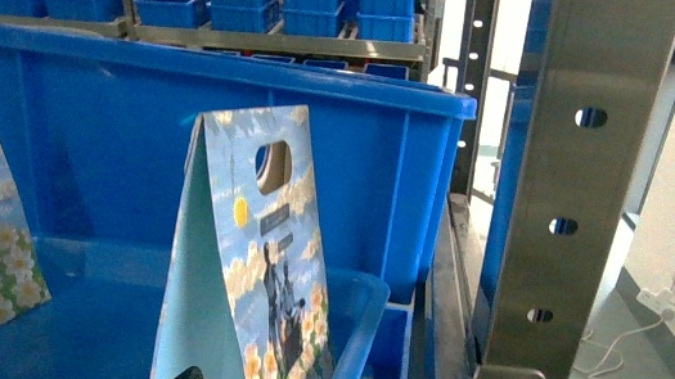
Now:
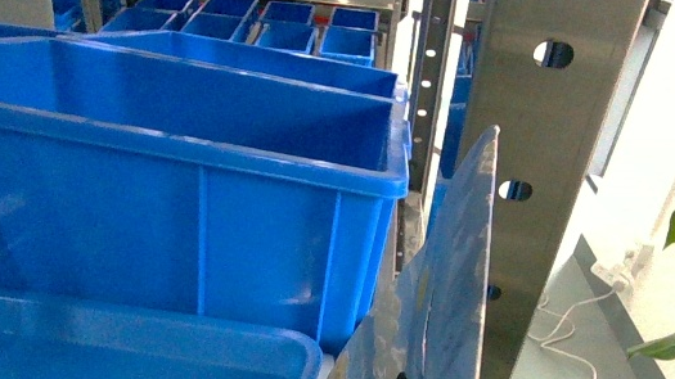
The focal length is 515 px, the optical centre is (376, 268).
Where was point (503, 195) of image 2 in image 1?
out of view
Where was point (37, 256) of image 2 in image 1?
[104, 198]
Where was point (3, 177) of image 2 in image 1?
[78, 115]
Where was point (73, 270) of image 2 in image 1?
[137, 212]
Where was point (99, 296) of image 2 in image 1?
[161, 240]
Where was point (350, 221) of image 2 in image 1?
[417, 146]
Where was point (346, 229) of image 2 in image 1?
[413, 155]
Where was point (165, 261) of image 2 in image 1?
hidden
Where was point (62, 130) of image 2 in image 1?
[139, 59]
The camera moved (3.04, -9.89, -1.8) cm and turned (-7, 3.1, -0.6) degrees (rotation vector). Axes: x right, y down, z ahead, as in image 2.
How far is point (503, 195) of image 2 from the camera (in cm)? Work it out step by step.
In image 1: out of view, so can't triangulate
Depth by eye ≈ 20.0 cm
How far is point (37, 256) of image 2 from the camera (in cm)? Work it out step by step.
In image 1: (104, 198)
Lens distortion: small
With the camera's turn undone = (104, 198) rotated by (7, -3.1, 0.6) degrees = (61, 126)
Parallax in y = 126 - 256 = -130 px
Pixels from centre = 126 - 268 = -142 px
Depth = (focal length · move down - pixels from centre · move ahead) / parallax = (515 · (-9.89) - (-142) · (-1.8)) / (-130) = (-5093.35 - 255.6) / (-130) = -5348.95 / (-130) = 41.1 cm
